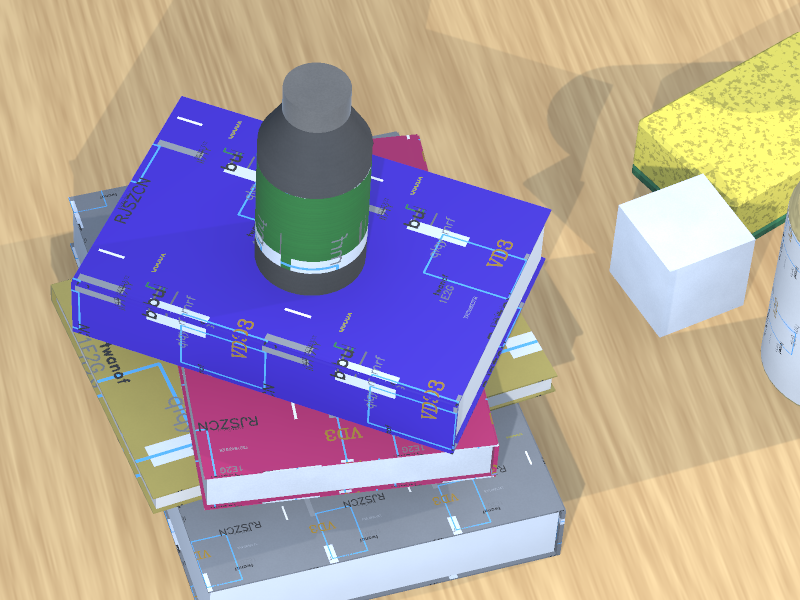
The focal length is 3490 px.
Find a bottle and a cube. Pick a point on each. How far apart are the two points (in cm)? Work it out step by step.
Bottle: pixel (313, 184), depth: about 151.4 cm
Cube: pixel (681, 255), depth: about 167.2 cm
Gap in the image plane: about 17.5 cm
Depth gap = 167.2 - 151.4 = 15.8 cm
Straight-line distance = sqrt(gap in the image plane^2 + depth gap^2) = sqrt(17.5^2 + 15.8^2) = 23.6 cm
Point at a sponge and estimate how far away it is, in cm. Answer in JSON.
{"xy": [733, 137], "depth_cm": 173.9}
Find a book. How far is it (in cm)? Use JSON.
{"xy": [319, 349], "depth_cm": 154.9}
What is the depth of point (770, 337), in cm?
166.7
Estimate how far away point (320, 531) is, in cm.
157.0
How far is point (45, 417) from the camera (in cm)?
164.9
